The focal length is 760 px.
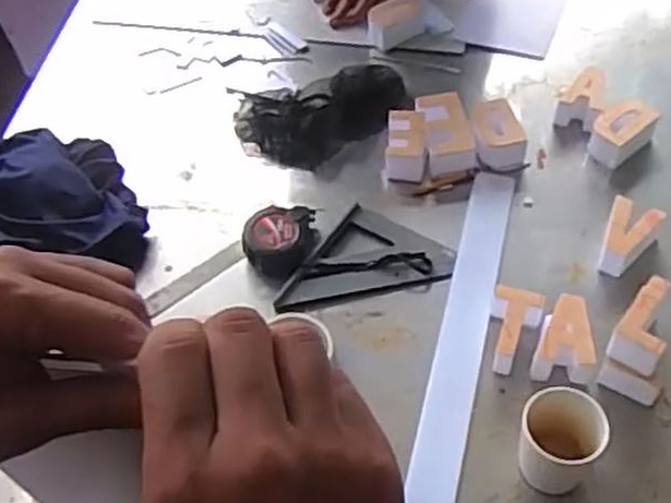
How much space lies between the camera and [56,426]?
28.0 centimetres

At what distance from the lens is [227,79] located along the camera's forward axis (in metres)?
1.172

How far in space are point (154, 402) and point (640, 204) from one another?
0.848 m

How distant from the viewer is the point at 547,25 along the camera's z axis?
1.152 meters

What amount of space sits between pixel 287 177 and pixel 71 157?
0.283 metres

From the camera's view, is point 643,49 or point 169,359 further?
point 643,49

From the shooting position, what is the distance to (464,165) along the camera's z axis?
0.979 m

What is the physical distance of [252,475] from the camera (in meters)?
0.210

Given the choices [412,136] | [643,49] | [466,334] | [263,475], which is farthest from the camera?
[643,49]

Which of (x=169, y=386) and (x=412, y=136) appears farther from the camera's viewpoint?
(x=412, y=136)

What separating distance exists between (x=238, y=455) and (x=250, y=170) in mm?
851

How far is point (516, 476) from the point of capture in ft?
2.423

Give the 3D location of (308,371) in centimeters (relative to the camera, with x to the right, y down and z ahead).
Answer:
(-0.8, 3.7, 23.4)

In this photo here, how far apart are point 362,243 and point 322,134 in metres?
0.202

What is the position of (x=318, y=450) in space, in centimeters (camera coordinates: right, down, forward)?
(-0.5, 5.8, 22.2)

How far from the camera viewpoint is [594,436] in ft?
2.150

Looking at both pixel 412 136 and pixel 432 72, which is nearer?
pixel 412 136

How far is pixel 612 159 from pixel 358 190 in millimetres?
337

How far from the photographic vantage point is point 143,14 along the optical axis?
130.2 cm

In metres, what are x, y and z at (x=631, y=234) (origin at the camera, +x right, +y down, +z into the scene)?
(0.334, -0.020, 0.862)

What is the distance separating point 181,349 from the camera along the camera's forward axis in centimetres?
23.1

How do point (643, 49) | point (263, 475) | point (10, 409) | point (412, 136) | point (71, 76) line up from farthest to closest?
point (71, 76) → point (643, 49) → point (412, 136) → point (10, 409) → point (263, 475)

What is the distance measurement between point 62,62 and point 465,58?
65.7cm
